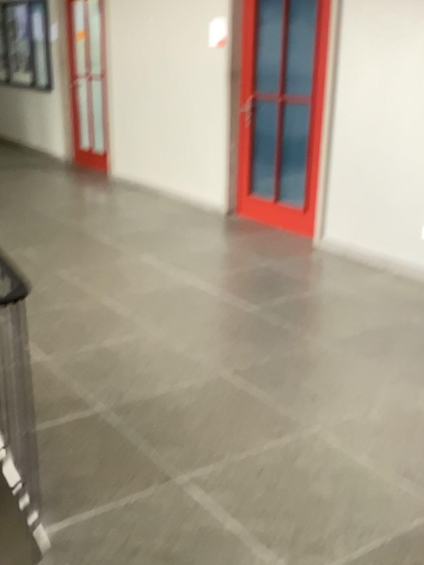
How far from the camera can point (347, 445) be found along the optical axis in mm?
3092

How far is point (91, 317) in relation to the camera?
439 cm

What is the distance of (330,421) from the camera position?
10.8 ft

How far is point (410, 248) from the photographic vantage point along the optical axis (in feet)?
16.5

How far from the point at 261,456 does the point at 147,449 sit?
0.47 m

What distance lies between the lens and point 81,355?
153 inches

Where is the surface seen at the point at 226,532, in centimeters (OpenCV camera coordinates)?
(5, 85, 249)

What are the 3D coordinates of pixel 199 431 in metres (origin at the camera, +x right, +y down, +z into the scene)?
(-0.06, 0.64, 3.15)

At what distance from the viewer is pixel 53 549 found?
2.40 meters

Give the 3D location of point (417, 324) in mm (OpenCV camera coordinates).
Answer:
(1217, 249, 4372)

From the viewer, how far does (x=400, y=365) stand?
3.83 m

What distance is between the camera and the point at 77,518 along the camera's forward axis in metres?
2.56

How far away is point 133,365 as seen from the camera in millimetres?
3780
